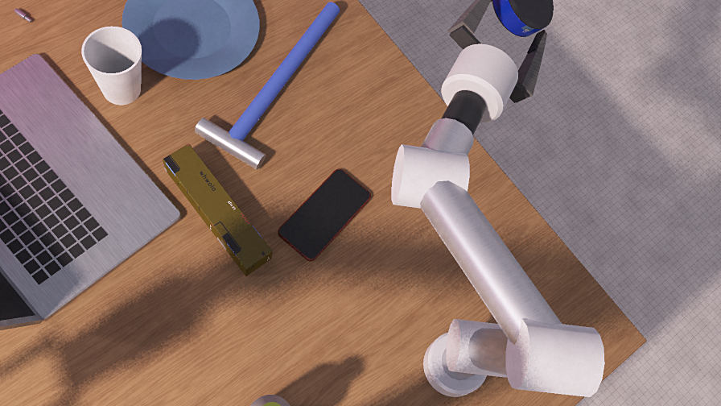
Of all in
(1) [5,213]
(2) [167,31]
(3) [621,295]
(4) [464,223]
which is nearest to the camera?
(4) [464,223]

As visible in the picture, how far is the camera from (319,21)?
47.92 inches

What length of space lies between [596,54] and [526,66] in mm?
1262

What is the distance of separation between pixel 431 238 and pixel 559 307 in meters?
0.219

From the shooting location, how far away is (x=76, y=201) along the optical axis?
1.051m

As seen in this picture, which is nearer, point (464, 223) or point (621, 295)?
point (464, 223)

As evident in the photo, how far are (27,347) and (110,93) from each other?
1.234 ft

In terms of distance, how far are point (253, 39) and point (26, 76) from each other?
346 millimetres

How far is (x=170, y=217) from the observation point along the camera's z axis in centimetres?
106.5

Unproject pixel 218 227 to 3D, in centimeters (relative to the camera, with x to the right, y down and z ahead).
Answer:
(-20.0, 3.5, 104.5)

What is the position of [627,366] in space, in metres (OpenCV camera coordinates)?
(0.632, 0.388, 1.758)

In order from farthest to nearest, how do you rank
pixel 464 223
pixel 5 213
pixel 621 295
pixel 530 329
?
pixel 621 295 → pixel 5 213 → pixel 464 223 → pixel 530 329

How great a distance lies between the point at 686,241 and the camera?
6.277ft

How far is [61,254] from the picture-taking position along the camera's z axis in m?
1.021

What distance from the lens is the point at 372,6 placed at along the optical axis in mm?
2036

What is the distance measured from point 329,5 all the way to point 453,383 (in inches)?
25.18

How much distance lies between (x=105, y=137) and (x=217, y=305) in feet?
0.994

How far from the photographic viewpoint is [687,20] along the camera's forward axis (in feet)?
7.213

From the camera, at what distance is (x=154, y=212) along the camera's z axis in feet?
3.492

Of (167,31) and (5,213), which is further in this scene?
(167,31)

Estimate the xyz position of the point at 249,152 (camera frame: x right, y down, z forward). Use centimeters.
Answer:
(-16.5, -7.5, 110.7)

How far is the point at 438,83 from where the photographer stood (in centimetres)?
197.5
